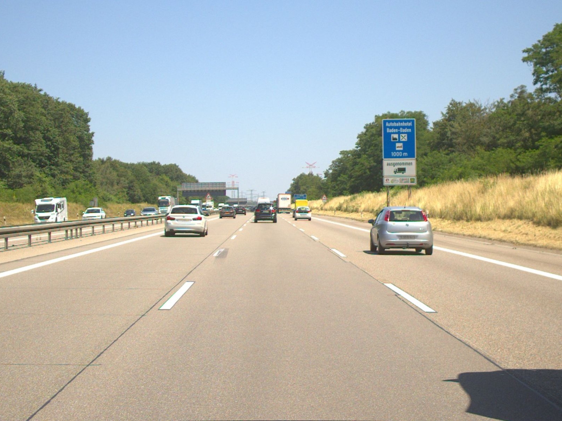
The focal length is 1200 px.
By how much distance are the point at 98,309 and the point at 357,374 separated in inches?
274

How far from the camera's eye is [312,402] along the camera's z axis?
9.28 m

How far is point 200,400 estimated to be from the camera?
931cm

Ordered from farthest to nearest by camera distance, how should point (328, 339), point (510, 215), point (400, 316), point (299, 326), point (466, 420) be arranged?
point (510, 215)
point (400, 316)
point (299, 326)
point (328, 339)
point (466, 420)

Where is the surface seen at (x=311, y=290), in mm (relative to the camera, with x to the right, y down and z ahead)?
(527, 1397, 21192)

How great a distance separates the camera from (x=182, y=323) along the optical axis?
15247mm

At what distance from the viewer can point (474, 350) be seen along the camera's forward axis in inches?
503

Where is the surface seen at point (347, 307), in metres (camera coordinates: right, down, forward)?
(0.99, 1.42, 17.82)

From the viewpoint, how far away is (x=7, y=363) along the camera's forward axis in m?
11.4

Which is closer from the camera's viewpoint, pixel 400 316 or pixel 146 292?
pixel 400 316

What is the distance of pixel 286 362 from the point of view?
460 inches

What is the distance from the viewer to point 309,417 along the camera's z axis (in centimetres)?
863

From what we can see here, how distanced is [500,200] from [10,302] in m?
52.7

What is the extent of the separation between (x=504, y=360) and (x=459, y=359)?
17.7 inches

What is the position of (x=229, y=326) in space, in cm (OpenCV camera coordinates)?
(-64, 144, 1497)

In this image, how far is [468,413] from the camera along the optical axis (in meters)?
8.89

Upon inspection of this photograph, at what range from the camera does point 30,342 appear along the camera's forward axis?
13230 millimetres

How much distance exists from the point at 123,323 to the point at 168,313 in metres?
1.50

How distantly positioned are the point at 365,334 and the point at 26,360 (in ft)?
14.2

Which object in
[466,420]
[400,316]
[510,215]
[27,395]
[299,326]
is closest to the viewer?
[466,420]

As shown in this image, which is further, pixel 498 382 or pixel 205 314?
pixel 205 314

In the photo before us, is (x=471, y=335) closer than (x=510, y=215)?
Yes

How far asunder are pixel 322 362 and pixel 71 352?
260 cm
